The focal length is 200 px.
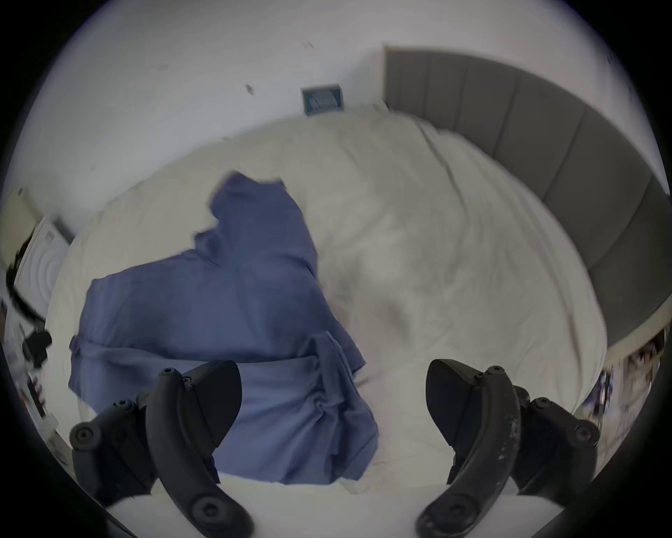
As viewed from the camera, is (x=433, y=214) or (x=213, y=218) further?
(x=213, y=218)

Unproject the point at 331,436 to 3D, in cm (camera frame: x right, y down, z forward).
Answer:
(-0.4, 14.5, 13.3)

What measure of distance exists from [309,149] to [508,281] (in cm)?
48.8

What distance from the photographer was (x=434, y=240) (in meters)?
0.258

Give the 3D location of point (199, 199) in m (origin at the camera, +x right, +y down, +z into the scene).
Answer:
(-0.302, -0.155, 0.357)

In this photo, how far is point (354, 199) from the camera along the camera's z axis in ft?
1.006

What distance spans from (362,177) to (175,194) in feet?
1.567

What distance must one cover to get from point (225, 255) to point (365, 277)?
0.609 ft

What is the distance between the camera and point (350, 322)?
0.208 meters

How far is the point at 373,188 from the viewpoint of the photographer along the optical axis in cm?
32.1

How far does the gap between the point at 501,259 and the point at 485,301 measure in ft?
0.279

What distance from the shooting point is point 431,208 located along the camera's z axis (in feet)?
0.948

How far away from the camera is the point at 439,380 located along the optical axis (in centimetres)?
8.0

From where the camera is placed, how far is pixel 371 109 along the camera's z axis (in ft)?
2.164

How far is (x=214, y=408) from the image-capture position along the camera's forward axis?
61mm

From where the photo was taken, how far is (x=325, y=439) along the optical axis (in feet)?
0.433

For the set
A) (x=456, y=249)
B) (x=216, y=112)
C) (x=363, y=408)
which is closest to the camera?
(x=363, y=408)

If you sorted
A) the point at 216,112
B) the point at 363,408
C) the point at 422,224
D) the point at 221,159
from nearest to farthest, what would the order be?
the point at 363,408, the point at 422,224, the point at 221,159, the point at 216,112

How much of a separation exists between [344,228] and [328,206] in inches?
2.16

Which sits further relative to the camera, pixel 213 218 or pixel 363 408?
pixel 213 218

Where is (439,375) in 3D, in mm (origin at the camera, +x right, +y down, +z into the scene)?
(51, 53, 82)

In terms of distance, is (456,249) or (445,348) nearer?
(445,348)

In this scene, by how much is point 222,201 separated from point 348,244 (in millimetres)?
195
